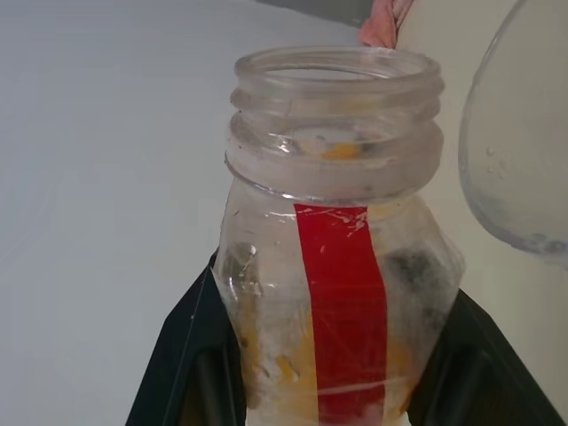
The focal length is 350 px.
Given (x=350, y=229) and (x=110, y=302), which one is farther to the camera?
(x=110, y=302)

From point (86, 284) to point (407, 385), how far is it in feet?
1.609

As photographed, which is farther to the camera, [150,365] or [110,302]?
[110,302]

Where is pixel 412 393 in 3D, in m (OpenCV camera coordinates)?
(0.026, 0.036, 0.069)

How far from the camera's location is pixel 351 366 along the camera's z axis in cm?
6.2

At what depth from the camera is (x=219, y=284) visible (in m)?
0.070

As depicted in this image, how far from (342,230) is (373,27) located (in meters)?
0.706

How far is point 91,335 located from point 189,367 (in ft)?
1.525

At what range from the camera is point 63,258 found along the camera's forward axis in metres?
0.463

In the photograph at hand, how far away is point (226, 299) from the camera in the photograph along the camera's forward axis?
6.7 cm

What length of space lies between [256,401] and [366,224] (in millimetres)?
42

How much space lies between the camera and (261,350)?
6.5 centimetres

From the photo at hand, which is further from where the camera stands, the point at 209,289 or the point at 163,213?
the point at 163,213

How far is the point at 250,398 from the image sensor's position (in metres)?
0.070

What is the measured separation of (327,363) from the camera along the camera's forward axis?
2.46 inches

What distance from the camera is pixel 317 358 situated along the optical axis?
0.063 meters

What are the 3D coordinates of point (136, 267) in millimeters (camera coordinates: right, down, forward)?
(-207, 74, 491)

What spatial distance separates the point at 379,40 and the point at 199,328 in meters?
0.713

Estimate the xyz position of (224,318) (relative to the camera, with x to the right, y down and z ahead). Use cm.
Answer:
(-1.1, 1.9, 6.5)

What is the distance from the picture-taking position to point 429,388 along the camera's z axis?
6.7 centimetres
